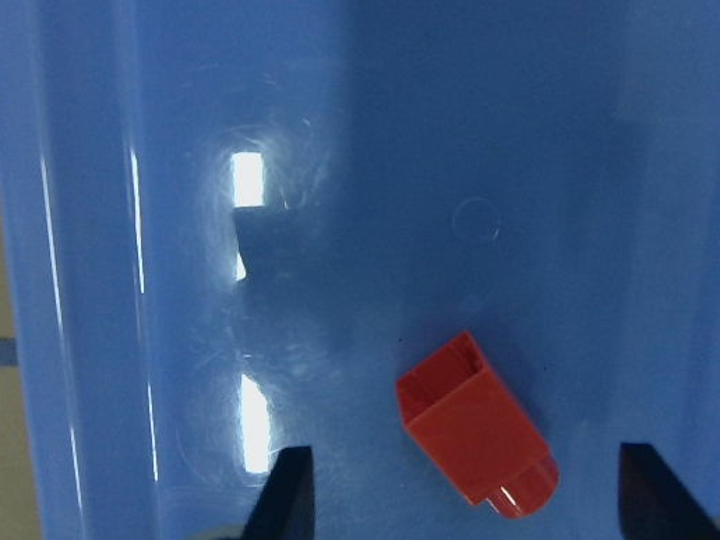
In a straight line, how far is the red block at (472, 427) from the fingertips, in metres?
~0.037 metres
